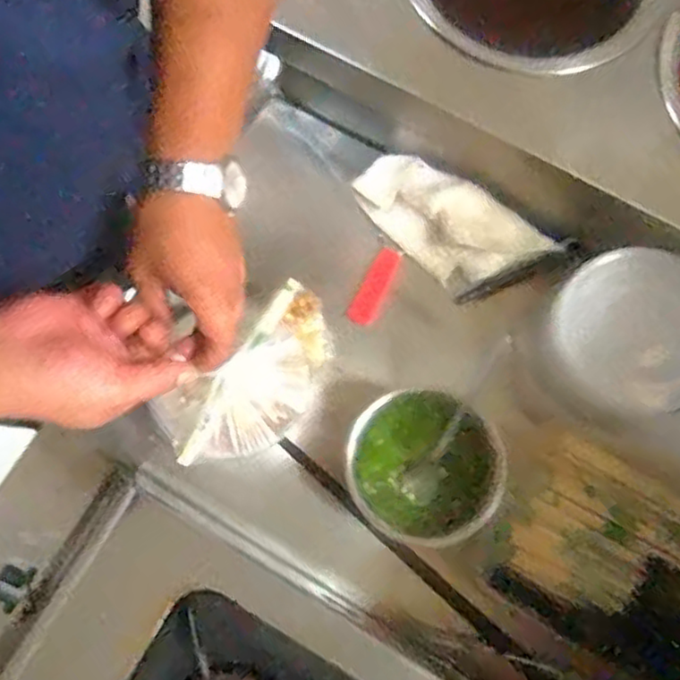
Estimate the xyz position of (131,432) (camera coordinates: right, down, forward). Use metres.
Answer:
(-0.200, 0.089, 0.661)

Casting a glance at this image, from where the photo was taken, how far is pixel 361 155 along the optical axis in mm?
733

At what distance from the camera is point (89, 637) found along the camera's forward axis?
1.980 ft

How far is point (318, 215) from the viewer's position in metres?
0.733

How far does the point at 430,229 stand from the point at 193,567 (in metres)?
0.397

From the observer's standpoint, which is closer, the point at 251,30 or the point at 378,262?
the point at 251,30

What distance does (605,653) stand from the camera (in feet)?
1.807

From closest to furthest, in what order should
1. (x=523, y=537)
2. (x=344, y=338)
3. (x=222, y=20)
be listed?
(x=222, y=20) < (x=523, y=537) < (x=344, y=338)

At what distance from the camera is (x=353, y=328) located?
0.692 m

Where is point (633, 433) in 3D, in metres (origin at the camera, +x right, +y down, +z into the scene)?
(0.261, 0.083, 0.615)

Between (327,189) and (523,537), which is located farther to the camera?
(327,189)

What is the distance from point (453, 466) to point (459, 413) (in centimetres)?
4.8

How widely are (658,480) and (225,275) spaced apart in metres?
0.414

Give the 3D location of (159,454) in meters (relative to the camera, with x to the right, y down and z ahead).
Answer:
(-0.175, 0.111, 0.668)

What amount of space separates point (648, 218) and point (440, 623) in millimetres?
435

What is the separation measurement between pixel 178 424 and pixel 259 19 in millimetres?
330

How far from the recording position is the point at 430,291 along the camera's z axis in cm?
70.5

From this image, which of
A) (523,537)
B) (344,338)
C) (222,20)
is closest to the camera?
(222,20)

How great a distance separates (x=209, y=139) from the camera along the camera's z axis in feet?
1.476

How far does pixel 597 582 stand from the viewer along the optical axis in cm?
58.1

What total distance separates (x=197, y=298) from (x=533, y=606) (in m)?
0.370

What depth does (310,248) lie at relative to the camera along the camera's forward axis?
72.8cm

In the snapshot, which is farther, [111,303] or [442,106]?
[442,106]
